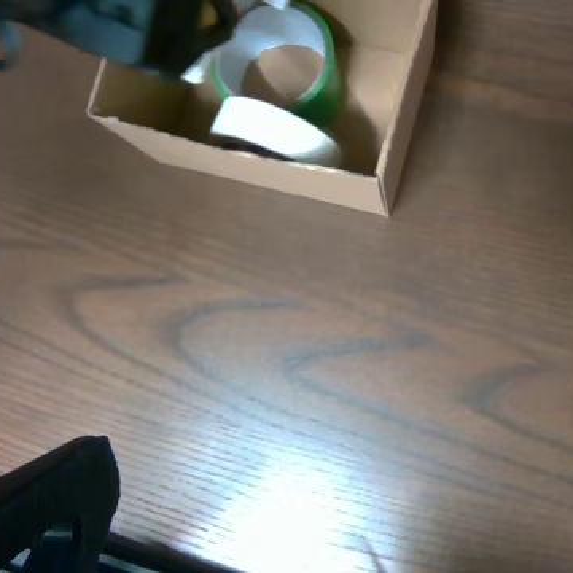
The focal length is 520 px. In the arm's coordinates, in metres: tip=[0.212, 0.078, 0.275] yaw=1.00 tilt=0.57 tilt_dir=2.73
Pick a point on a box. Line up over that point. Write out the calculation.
Box: pixel (156, 110)
Spot straight below the gripper: (400, 383)
Gap right in the image ≈ -0.179 m
Gap up in the image ≈ 0.199 m
Image right, in the arm's axes = (cos(yaw), sin(yaw)) = (cos(1.00), sin(1.00)) = (0.540, 0.841)
Image up, in the arm's axes = (-sin(yaw), cos(yaw)) = (-0.841, 0.540)
Move = gap right × image right + gap up × image up = -0.179 × (0.540, 0.841) + 0.199 × (-0.841, 0.540) = (-0.264, -0.043) m
New position = tip + move = (0.212, 0.078) + (-0.264, -0.043) = (-0.052, 0.035) m
Length of the move = √((-0.264)² + (-0.043)²) = 0.267 m
Lined up before moving (within 0.02 m)? 0.267 ≥ 0.02, so no
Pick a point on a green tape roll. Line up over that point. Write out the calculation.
Green tape roll: pixel (293, 26)
Spot straight below the gripper: (400, 383)
Gap right in the image ≈ -0.075 m
Gap up in the image ≈ 0.257 m
Image right, in the arm's axes = (cos(yaw), sin(yaw)) = (cos(1.00), sin(1.00)) = (0.540, 0.841)
Image up, in the arm's axes = (-sin(yaw), cos(yaw)) = (-0.841, 0.540)
Move = gap right × image right + gap up × image up = -0.075 × (0.540, 0.841) + 0.257 × (-0.841, 0.540) = (-0.257, 0.076) m
New position = tip + move = (0.212, 0.078) + (-0.257, 0.076) = (-0.045, 0.154) m
Length of the move = √((-0.257)² + 0.076²) = 0.268 m
Lined up before moving (within 0.02 m)? 0.268 ≥ 0.02, so no
